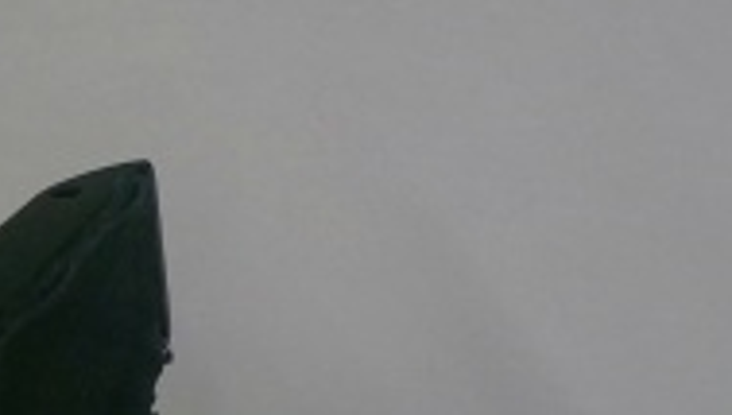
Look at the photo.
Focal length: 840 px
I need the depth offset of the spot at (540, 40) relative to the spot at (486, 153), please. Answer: 5 cm.
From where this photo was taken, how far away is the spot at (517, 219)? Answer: 24 cm.
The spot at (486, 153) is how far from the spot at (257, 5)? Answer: 8 cm.
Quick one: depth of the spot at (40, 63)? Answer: 22 cm.
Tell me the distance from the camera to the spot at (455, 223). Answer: 23 cm.
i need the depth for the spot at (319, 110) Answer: 24 cm.
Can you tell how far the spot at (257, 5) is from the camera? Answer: 26 cm.
